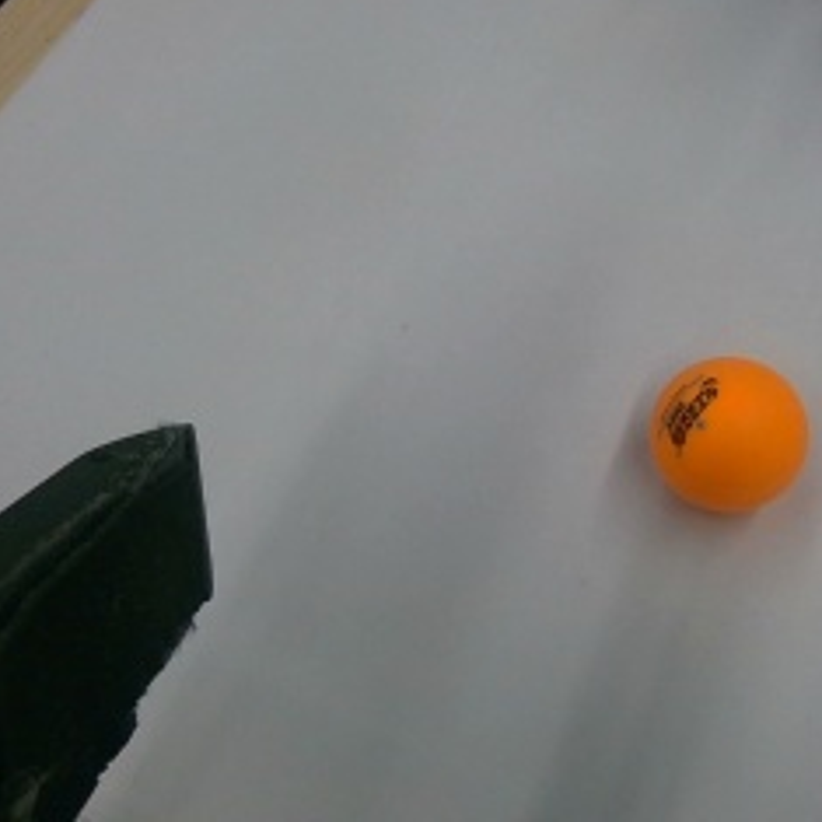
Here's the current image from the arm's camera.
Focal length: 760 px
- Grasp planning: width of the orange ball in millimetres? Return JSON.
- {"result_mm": 39}
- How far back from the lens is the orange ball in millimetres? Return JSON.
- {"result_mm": 186}
